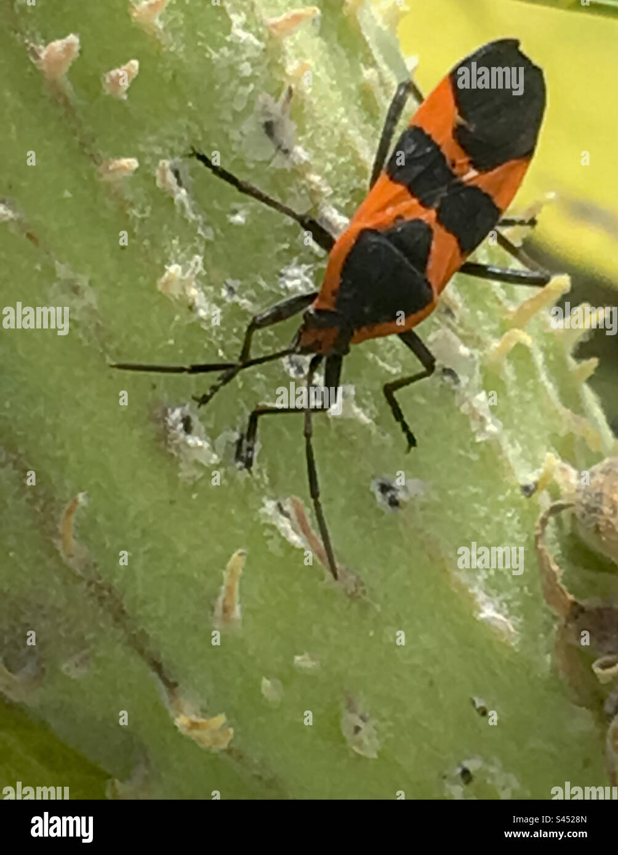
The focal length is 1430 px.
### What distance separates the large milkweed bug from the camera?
5.4 centimeters

